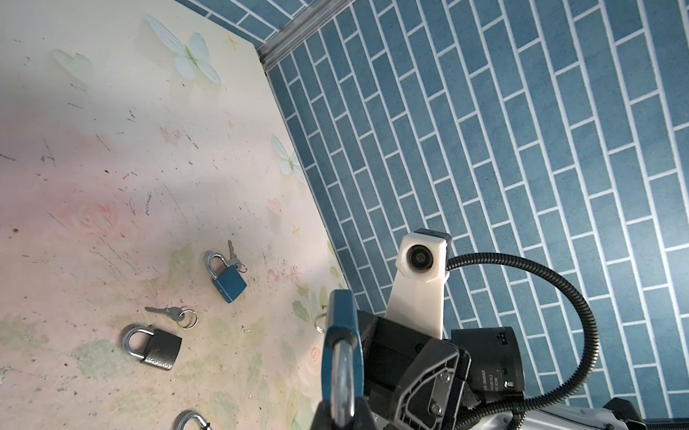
(1) If you measured from the camera, would the small loose key at <165, 311> or the spot at <328, 102> be closer?
Solution: small loose key at <165, 311>
(2) Depth difference? the spot at <562, 234> vs. the spot at <61, 352>. I need it in cm. Digits only.
Solution: 34.9
(3) What distance separates the small loose key at <165, 311> from the spot at <233, 254>? I need it in cm. Digits only.
Solution: 12.1
(4) farther from camera: the spot at <103, 109> or the spot at <254, 332>?
Solution: spot at <254, 332>
